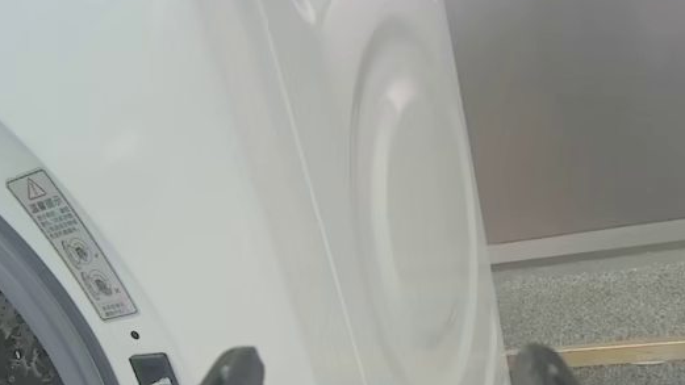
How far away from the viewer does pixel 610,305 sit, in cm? ~101.9 centimetres
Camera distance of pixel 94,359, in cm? ~35.2 centimetres
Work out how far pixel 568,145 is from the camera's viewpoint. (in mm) ~1200 millimetres
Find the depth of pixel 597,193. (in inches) ~47.6 inches
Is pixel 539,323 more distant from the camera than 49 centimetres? yes
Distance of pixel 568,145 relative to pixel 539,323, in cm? ~36.6 centimetres
